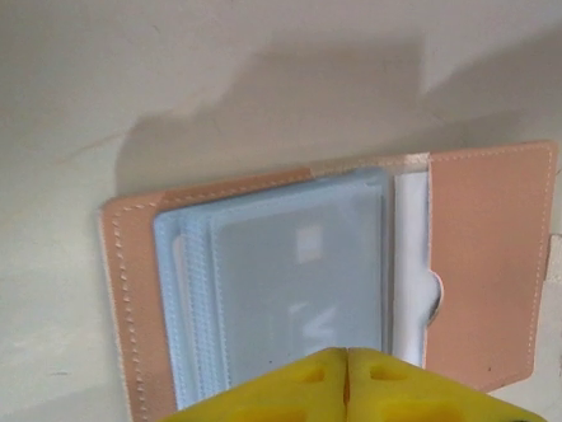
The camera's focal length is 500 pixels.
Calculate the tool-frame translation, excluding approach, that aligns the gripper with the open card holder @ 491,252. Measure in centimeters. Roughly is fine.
right: 5 and down: 3
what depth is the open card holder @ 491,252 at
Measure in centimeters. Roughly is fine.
19
